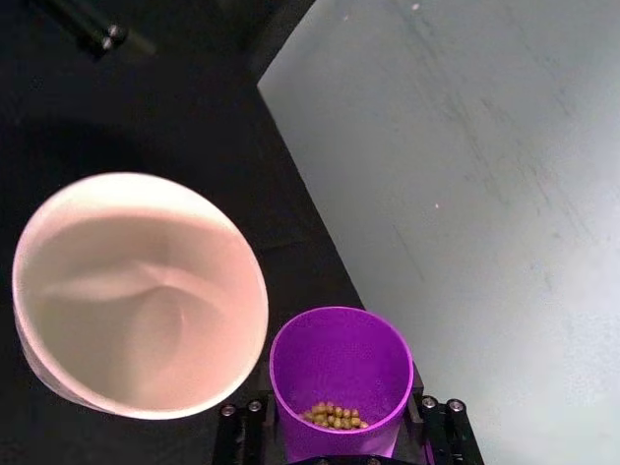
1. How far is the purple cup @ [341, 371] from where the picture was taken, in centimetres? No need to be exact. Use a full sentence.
The range from the camera to the purple cup @ [341, 371] is 17 centimeters.
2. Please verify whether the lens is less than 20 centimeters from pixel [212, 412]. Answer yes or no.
No.
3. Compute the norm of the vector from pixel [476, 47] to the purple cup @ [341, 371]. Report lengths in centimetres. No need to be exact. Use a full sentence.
Pixel [476, 47] and the purple cup @ [341, 371] are 64 centimeters apart.
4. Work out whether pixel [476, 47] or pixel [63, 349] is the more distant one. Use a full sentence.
Of pixel [476, 47] and pixel [63, 349], the more distant from the viewpoint is pixel [476, 47].
